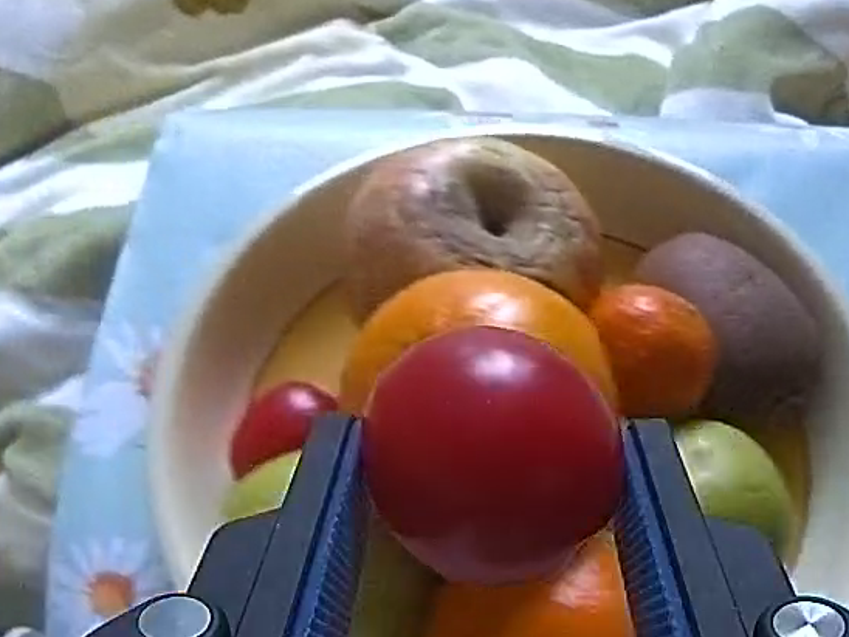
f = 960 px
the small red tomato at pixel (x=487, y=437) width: 3.1 centimeters
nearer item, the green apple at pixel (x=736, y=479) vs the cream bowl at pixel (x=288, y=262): The green apple
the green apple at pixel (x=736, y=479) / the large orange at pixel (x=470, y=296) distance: 7.8 centimeters
